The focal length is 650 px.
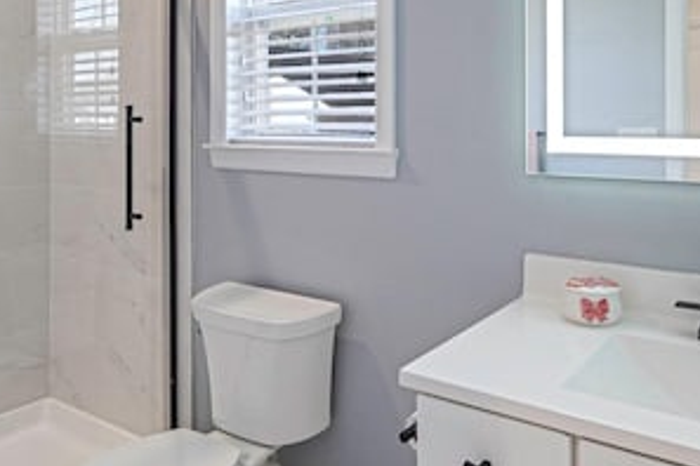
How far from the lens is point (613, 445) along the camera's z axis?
942 millimetres

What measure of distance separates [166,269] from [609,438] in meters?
1.73

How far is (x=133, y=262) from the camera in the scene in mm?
2429

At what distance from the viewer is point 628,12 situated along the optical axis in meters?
1.34

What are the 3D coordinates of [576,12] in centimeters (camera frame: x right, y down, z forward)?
(51, -50, 140)

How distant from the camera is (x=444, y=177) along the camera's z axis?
1634 mm

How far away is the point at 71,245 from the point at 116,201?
29 centimetres

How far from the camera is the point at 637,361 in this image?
126 centimetres

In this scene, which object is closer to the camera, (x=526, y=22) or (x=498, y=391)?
(x=498, y=391)

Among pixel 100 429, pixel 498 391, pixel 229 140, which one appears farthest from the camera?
pixel 100 429

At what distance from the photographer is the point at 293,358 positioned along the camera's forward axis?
1803 millimetres

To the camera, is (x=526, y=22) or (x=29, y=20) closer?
(x=526, y=22)

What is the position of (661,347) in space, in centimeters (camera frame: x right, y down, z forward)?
(59, 21, 124)

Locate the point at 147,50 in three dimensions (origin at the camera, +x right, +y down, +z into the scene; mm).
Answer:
(-702, -645, 2237)

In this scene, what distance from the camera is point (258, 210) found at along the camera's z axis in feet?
6.73

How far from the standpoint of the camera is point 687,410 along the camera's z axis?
1.22m

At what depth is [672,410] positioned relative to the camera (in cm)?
122

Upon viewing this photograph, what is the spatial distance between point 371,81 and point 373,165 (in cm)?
24

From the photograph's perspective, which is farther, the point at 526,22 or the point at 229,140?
the point at 229,140

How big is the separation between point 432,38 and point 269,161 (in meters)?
0.65

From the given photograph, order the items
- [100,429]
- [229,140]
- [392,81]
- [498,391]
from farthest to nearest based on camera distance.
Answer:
1. [100,429]
2. [229,140]
3. [392,81]
4. [498,391]

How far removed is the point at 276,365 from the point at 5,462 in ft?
4.25

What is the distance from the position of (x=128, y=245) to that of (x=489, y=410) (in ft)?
5.67
